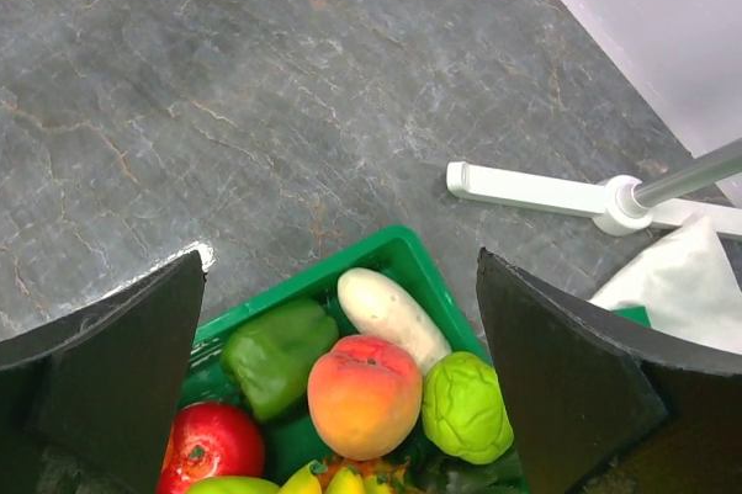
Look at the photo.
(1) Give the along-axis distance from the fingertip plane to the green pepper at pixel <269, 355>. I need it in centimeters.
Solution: 6 cm from the fingertips.
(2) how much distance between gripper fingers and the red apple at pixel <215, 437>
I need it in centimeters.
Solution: 23 cm from the fingertips.
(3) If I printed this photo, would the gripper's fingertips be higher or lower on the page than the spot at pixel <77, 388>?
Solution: The gripper's fingertips are higher in the photo.
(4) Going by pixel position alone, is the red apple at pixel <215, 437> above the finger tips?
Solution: No.
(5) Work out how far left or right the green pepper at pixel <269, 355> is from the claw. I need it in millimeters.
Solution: That's 51 mm left.
